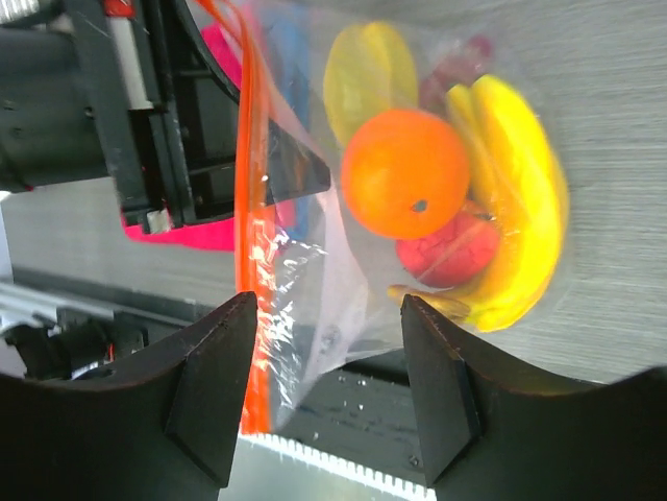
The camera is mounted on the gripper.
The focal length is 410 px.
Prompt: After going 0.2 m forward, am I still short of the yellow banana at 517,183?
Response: No.

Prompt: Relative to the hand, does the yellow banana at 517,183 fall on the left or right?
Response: Right.

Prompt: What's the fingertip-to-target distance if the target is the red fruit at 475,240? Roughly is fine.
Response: ~0.16 m.

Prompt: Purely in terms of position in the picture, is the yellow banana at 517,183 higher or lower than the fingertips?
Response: Higher.

